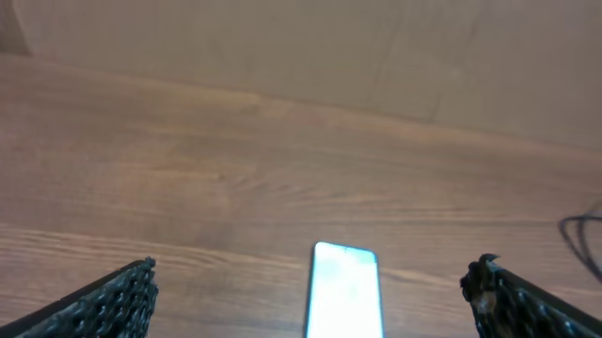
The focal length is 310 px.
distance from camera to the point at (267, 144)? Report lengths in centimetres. ~50.1 centimetres
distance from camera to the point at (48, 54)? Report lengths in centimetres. ~57.7 centimetres
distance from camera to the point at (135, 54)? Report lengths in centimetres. ~57.5 centimetres
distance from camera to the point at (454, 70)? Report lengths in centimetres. ~58.9 centimetres
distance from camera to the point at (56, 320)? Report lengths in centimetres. ~6.7 centimetres
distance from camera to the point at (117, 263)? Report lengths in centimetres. ~31.1 centimetres
